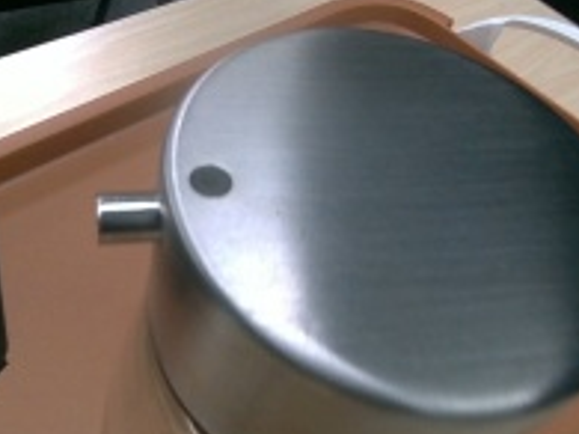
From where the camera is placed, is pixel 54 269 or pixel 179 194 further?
pixel 54 269

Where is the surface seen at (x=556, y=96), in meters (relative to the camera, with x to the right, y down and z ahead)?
(0.161, -0.074, 0.405)

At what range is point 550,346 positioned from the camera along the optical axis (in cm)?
5.8

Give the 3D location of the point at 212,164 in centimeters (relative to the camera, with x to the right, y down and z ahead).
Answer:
(-0.7, -0.5, 6.1)

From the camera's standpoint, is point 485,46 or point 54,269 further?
point 485,46

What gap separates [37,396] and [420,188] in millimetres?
118

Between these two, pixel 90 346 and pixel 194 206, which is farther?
pixel 90 346

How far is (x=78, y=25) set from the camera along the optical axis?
1292mm

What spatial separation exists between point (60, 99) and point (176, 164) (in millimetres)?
293

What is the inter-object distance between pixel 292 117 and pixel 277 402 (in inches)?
1.16

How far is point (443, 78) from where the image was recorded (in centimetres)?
7.5

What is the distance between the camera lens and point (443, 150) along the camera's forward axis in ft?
0.232

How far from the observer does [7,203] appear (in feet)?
0.581

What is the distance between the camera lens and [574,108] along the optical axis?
1.314 feet

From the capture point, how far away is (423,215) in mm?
64

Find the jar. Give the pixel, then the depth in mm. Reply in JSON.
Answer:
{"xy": [375, 283], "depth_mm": 58}

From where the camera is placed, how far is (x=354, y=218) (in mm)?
63

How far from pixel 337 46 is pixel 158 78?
14.3 centimetres
